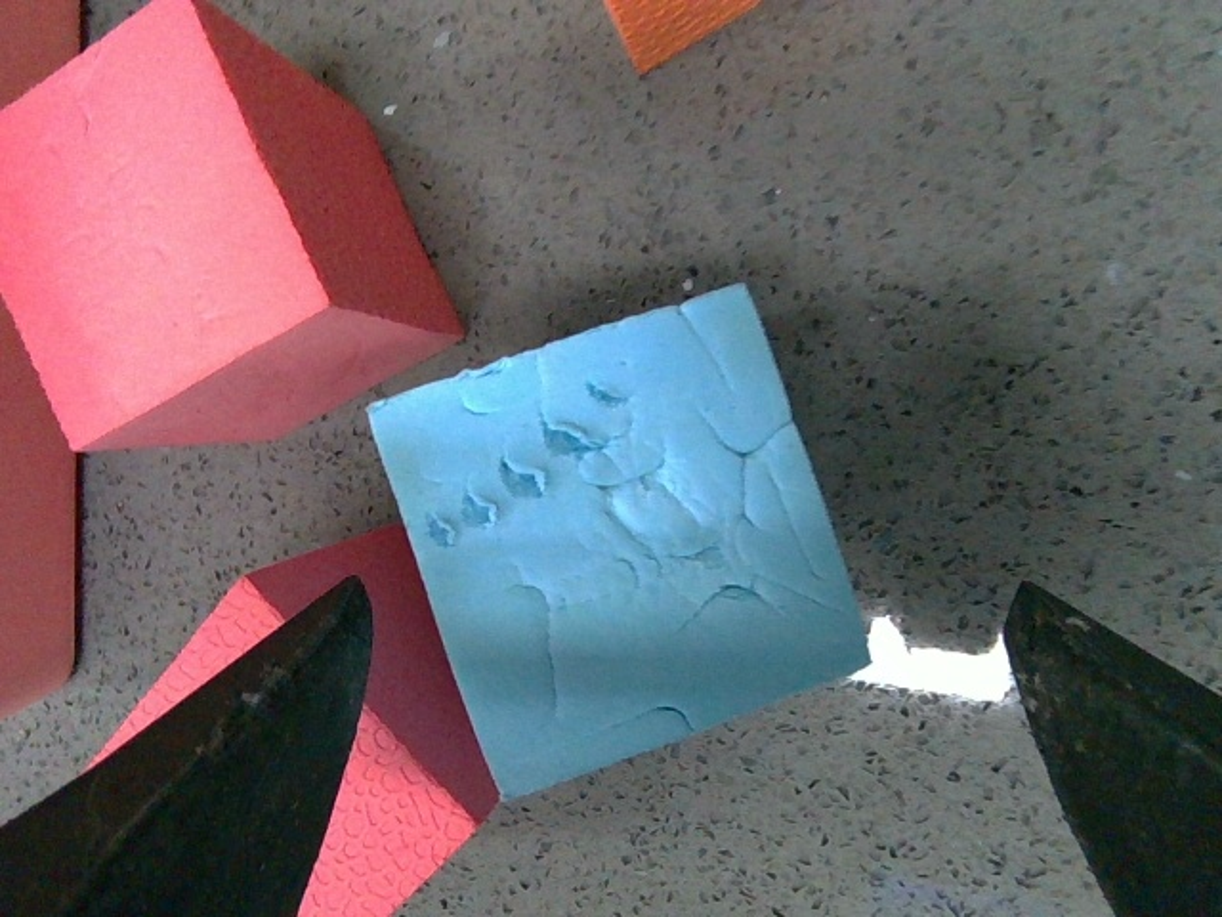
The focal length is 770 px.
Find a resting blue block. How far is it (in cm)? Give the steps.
Position in the image: (608, 497)
Edges: (554, 342), (688, 732)
Span in pixels = sqrt((688 - 554)^2 + (732 - 342)^2) = 412 px
True span ≈ 5.7 cm
Distance from the camera = focal length * true span / span in pixels = 770 * 5.7 / 412 = 10.7 cm
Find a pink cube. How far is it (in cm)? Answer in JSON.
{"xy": [218, 272], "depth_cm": 12.3}
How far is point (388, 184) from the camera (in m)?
0.17
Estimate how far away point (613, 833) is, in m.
0.17
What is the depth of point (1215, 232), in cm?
14.6
